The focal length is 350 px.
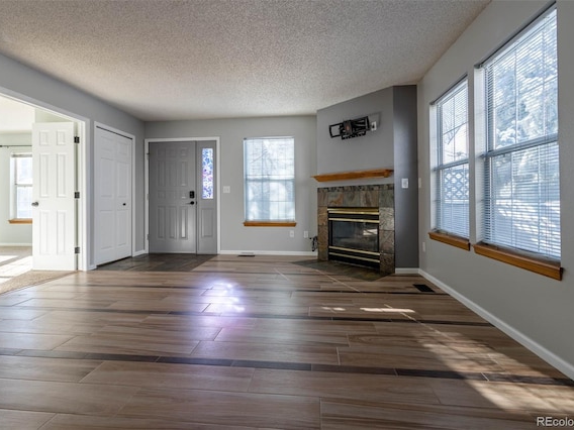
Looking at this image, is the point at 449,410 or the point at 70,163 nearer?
the point at 449,410

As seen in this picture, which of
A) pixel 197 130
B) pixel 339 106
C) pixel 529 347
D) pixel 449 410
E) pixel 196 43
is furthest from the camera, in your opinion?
pixel 197 130

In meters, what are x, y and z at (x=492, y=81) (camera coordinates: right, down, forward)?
(1.50, -0.98, 2.61)

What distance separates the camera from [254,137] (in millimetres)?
5852

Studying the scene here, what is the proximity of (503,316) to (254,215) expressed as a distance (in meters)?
4.16

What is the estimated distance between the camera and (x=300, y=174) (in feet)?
18.9

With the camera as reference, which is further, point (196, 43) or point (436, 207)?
point (436, 207)

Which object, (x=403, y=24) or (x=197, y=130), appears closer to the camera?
(x=403, y=24)

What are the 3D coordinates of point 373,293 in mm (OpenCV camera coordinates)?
(823, 749, 3378)

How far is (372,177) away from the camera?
452 centimetres

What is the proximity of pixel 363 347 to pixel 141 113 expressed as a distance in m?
5.01

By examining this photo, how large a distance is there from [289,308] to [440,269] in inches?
68.2

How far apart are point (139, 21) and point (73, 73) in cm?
155

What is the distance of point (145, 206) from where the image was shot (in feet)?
19.9

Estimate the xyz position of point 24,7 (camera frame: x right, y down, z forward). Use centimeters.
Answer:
(-188, -149, 248)

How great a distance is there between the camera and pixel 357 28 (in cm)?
290

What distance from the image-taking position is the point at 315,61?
11.6ft

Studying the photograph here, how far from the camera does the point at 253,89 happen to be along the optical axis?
4370mm

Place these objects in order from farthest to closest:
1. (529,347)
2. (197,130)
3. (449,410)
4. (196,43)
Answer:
(197,130), (196,43), (529,347), (449,410)

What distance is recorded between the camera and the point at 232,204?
5.94m

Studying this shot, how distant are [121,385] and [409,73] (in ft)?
12.9

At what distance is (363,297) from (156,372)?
6.57 ft

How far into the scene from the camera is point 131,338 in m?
2.20
